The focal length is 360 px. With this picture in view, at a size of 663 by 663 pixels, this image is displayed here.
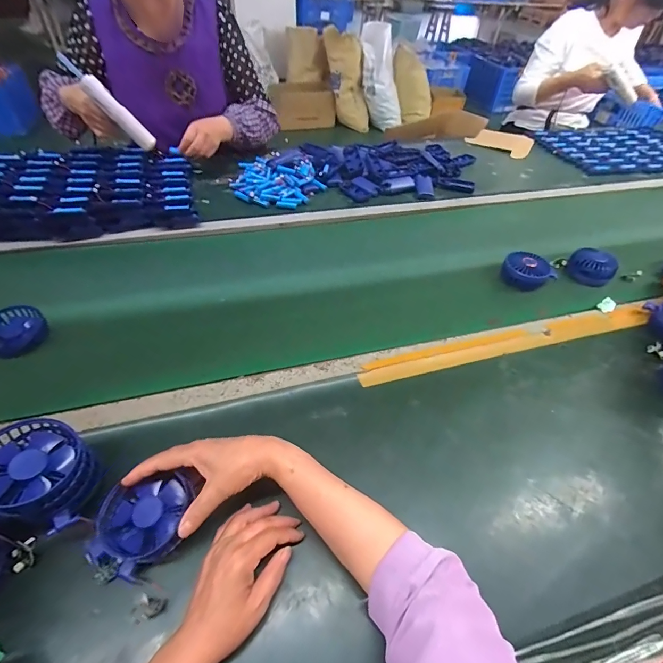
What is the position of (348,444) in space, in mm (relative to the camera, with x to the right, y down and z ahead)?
(23, 158, 509)

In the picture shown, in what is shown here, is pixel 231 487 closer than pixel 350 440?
Yes

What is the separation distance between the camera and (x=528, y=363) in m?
0.597

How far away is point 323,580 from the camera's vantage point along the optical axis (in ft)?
1.325

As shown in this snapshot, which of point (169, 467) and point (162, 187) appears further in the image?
point (162, 187)

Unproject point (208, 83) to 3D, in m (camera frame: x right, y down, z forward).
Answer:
(-0.322, -0.647, 0.953)

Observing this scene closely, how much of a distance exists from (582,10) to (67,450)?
5.897ft

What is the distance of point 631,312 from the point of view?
663mm

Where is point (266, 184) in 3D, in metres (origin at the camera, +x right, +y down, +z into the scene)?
(-0.162, -0.365, 0.904)

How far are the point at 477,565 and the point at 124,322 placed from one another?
63.5 centimetres

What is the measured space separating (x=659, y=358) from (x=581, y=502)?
1.052 ft

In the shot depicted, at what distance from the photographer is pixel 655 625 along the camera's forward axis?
0.380m

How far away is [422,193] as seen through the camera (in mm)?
929

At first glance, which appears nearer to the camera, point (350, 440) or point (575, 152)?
point (350, 440)

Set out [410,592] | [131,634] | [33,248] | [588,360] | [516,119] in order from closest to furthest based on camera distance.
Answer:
[410,592] < [131,634] < [588,360] < [33,248] < [516,119]

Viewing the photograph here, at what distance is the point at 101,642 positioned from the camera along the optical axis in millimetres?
360

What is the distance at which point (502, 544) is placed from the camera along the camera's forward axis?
434 mm

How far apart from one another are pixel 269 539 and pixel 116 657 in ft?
0.596

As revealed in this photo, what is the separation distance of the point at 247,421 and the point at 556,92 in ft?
5.009

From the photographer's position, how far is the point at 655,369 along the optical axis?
0.591 m

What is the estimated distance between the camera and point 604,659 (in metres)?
0.363

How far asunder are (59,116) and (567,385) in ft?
4.223

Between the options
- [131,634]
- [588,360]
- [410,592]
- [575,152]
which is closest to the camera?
[410,592]
